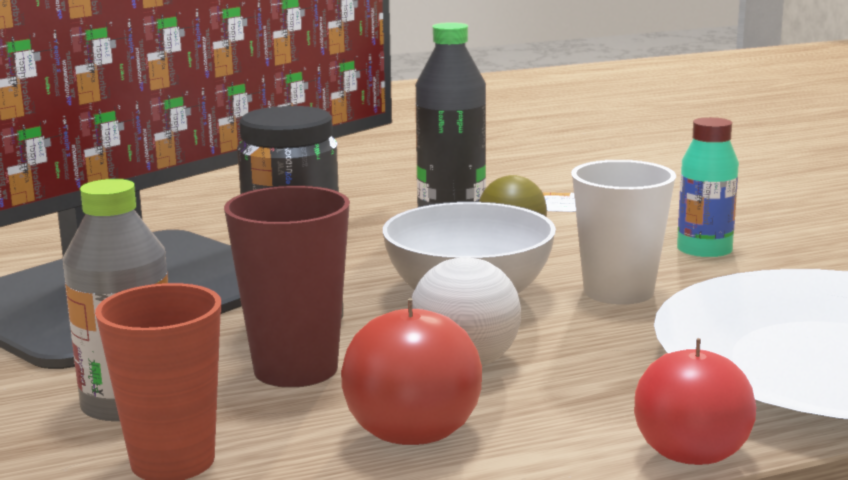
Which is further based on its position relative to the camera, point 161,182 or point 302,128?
point 161,182

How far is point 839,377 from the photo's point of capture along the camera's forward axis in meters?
0.758

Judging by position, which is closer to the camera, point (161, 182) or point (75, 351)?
point (75, 351)

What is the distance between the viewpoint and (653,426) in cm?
65.0

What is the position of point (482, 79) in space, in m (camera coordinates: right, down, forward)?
(0.050, -0.138, 1.057)

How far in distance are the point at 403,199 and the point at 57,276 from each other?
33.6 cm

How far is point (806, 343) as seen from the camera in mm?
807

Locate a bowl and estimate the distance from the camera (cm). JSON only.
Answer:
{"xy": [470, 239], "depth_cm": 94.8}

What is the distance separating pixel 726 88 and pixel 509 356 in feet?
2.852

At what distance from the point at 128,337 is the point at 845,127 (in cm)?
98.0

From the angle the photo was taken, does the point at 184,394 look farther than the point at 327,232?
No

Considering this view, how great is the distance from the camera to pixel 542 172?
1.212 metres

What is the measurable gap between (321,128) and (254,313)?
131 mm

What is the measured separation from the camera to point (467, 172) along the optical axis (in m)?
1.062

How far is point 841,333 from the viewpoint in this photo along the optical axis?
82.1cm

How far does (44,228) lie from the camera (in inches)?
42.08

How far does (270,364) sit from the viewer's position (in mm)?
761

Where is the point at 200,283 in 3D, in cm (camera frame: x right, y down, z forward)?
(-16.5, 3.2, 91.0)
